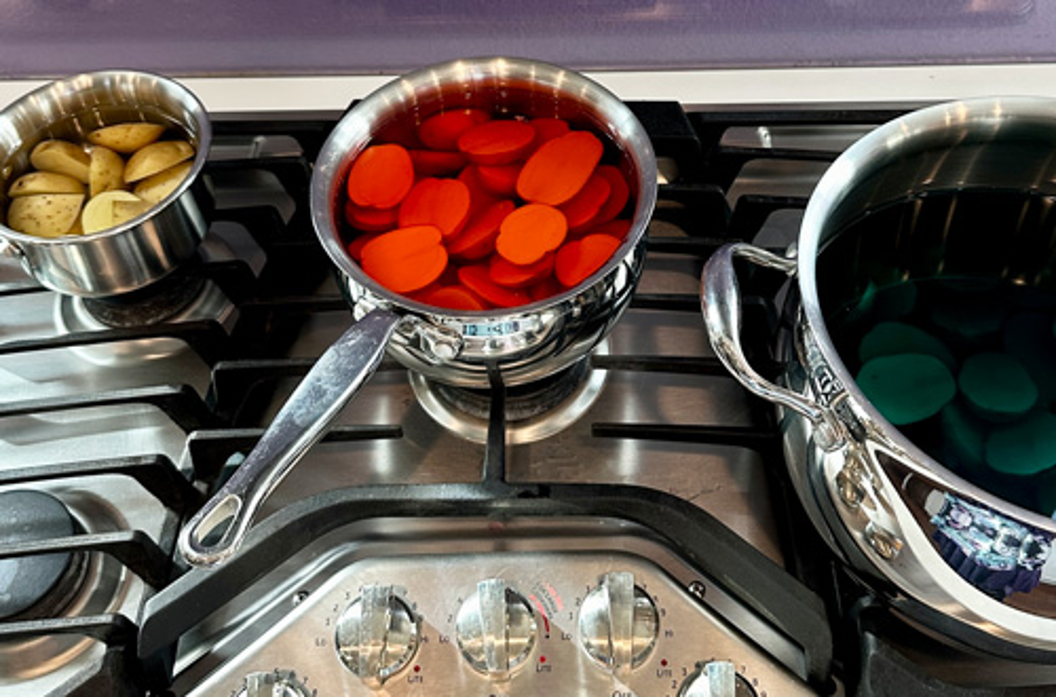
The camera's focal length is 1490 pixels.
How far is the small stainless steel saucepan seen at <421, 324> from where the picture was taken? Roughly 79.5 centimeters.
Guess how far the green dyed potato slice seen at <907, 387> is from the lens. Roughly 82.7 centimeters.
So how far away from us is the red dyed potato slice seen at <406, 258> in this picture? Roughly 85.5 centimeters.
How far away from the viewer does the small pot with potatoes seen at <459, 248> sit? Roughly 86.9 centimeters.
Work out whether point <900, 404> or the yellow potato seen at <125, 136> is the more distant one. The yellow potato seen at <125, 136>.
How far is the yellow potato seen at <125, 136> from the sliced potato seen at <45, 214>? Roughly 7.8 centimeters.
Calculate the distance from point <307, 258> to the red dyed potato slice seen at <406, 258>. Roughly 14.0 centimeters.
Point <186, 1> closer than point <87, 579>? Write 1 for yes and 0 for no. 0
